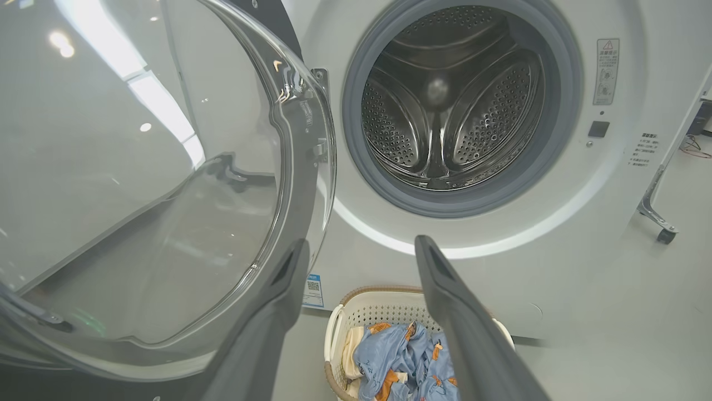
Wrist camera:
Give me the range from the camera to the spot at (533, 317).
21.3 in.

Which one's further back, the spot at (461, 33) or the spot at (631, 278)?
The spot at (631, 278).

What is the distance between the camera and the spot at (328, 280)?
22.9 in.

I'd like to know the distance between the spot at (631, 278) and the spot at (328, 280).
34.9 in.

Which of the two, the spot at (594, 363) or the spot at (485, 230), is further from the camera?
The spot at (594, 363).

How far are the spot at (358, 148) and the spot at (461, 33) from each other?
8.2 in.

